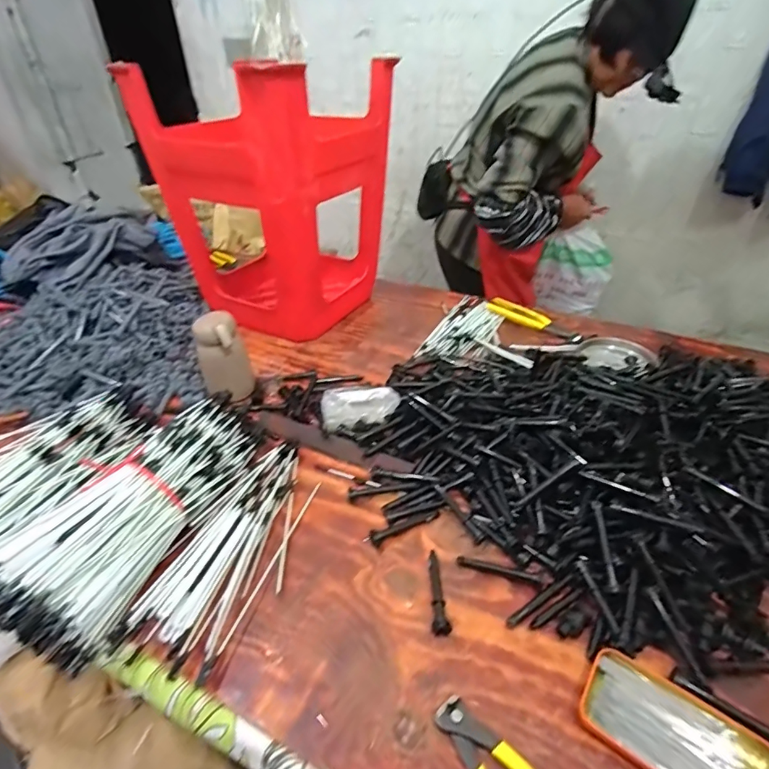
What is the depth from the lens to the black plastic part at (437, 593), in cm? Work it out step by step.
Edges: (430, 550), (446, 636)
Actual size across the view ~ 9.6 cm
Size in the image = sqrt((446 - 430)**2 + (636 - 550)**2) = 87 px
Focal length ~ 460 px
Distance from the camera = focal length * actual size / size in the image = 460 * 9.6 / 87 = 50.8 cm
